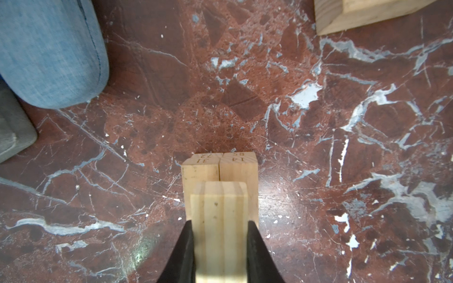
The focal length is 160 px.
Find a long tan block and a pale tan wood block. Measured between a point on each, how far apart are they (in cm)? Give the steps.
Long tan block: pixel (199, 169), depth ~ 10.3 cm
Pale tan wood block: pixel (219, 202), depth ~ 7.8 cm
Difference in the image plane ~ 1.8 cm
Depth difference = 10.3 - 7.8 = 2.5 cm
Distance = sqrt(difference in the image plane**2 + depth difference**2) = sqrt(1.8**2 + 2.5**2) = 3.1 cm
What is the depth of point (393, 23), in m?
0.105
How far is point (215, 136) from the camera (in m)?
0.128
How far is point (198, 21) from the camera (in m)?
0.114
